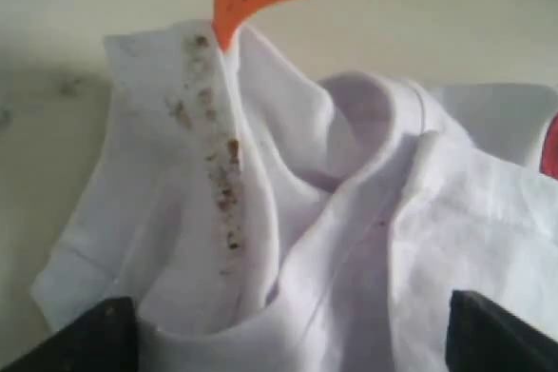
Is the collar at [363, 121] left or right of the robot hand?
Right.
how about the collar at [363, 121], up or down from the tool axis in the gripper cam?
Up.
How much more forward travel do the fingers need to be level with the collar at [363, 121]?
4.8cm.
